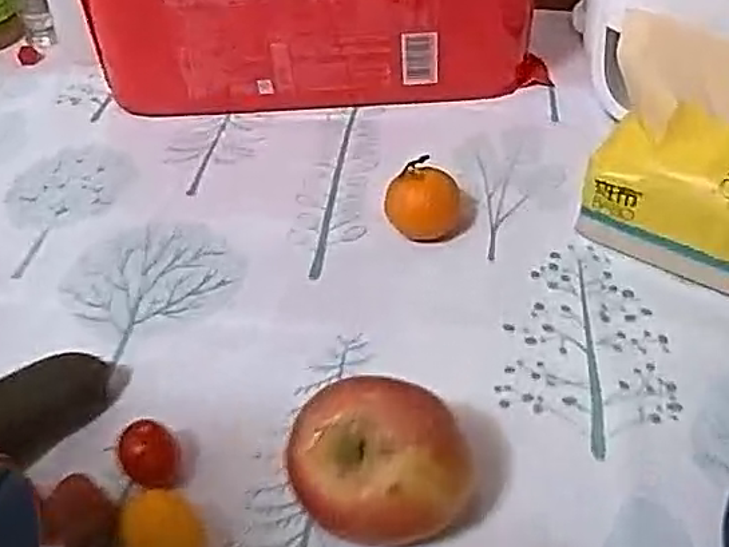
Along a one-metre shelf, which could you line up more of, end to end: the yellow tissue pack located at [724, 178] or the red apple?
The red apple
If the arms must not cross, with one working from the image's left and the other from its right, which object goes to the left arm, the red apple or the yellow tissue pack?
The red apple
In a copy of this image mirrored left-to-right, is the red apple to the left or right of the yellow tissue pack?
Right
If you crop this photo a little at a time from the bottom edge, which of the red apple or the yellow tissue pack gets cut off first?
The red apple
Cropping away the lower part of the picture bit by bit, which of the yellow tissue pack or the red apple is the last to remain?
The yellow tissue pack
